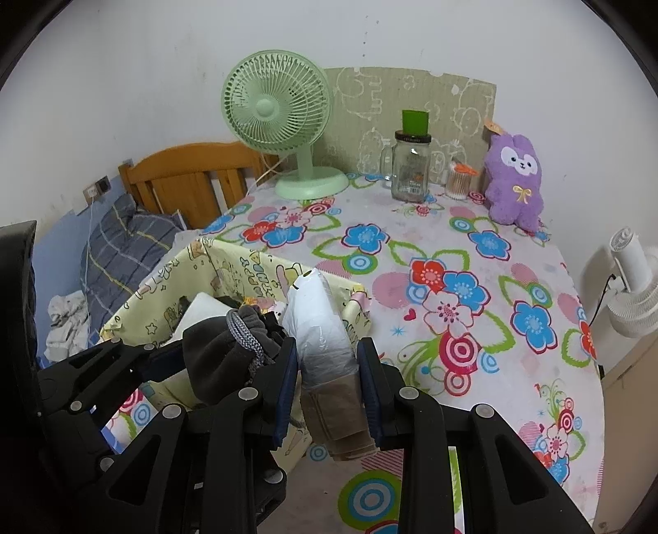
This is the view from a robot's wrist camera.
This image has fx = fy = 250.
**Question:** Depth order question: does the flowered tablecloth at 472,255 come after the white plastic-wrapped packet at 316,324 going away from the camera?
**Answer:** yes

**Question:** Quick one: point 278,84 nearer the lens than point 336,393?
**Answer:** no

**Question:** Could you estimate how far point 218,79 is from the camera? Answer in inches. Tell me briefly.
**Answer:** It's 20.4 inches away.

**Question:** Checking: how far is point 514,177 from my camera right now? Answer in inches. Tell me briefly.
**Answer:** About 14.3 inches.

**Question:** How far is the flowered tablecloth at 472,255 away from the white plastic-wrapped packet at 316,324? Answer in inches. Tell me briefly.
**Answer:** The distance is about 13.2 inches.

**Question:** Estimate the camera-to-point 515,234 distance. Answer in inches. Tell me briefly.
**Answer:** The camera is 15.1 inches from point 515,234.

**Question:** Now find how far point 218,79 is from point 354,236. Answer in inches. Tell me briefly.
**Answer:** 25.5 inches or so.

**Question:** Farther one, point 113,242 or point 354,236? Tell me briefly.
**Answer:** point 113,242

